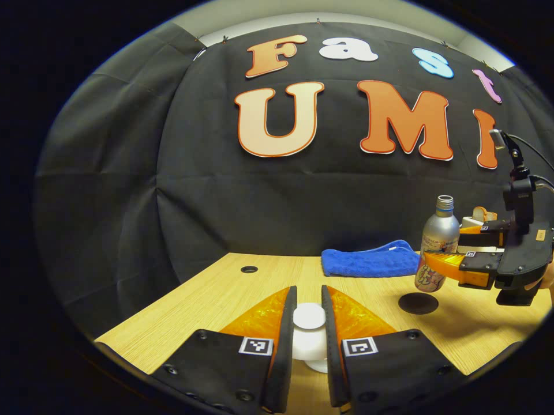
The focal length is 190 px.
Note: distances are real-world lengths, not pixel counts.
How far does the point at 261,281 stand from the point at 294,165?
16.63 inches

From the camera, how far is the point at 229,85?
566mm

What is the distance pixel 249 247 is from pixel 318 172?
408 mm

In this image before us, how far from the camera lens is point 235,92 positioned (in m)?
0.570

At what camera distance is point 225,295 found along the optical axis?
0.397m

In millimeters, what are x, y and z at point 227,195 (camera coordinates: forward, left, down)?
(658, 184, -51)

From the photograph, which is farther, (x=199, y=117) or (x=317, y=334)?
(x=199, y=117)

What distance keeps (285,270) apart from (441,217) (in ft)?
1.547

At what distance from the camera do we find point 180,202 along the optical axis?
0.654 metres

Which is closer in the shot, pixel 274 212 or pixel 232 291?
pixel 232 291

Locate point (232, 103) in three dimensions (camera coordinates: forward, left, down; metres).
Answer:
(0.582, 0.186, -0.442)

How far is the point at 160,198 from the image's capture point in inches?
24.70

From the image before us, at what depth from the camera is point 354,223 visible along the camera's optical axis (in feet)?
1.961

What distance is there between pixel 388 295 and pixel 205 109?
0.907m

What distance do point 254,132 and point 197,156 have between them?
0.782ft

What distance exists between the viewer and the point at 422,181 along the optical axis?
19.08 inches

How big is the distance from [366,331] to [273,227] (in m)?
0.595

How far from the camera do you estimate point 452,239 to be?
0.175 metres

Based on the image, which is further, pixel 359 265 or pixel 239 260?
pixel 239 260

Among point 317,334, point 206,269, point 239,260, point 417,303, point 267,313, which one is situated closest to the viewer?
point 317,334

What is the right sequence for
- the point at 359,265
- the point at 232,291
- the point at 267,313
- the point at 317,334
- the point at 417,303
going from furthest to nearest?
1. the point at 359,265
2. the point at 232,291
3. the point at 417,303
4. the point at 267,313
5. the point at 317,334

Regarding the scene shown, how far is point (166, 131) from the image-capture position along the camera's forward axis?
60.9 centimetres

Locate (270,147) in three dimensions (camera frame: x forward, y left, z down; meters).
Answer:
(0.599, 0.028, -0.230)
